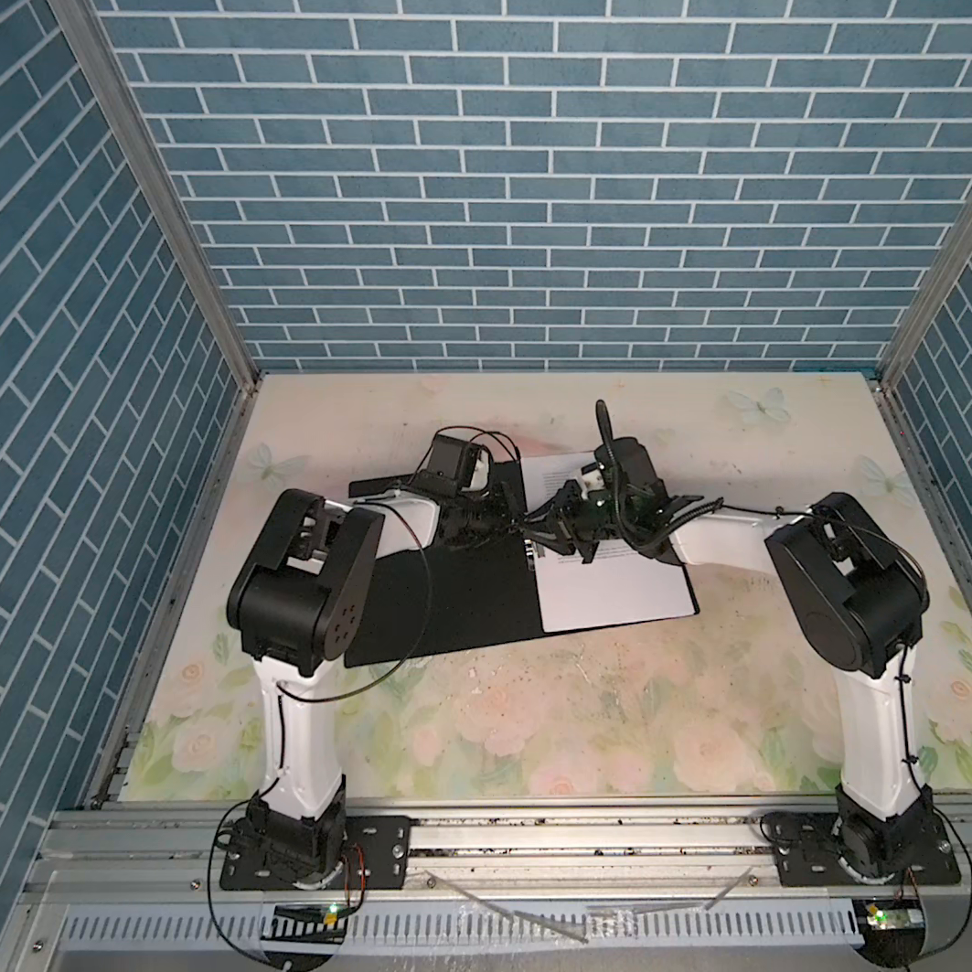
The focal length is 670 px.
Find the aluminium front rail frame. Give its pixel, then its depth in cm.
(138, 885), 73.7 cm
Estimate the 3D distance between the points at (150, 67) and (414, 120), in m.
0.338
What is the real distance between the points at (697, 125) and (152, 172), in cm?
76.5
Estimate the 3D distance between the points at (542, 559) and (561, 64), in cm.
67.0
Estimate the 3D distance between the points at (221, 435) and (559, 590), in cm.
67.9
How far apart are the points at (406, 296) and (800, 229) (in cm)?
65.1
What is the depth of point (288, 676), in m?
0.563
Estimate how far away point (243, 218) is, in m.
1.037
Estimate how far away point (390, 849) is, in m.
0.749
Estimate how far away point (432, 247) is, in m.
1.075
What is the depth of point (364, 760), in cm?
81.7
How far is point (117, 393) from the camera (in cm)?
89.9
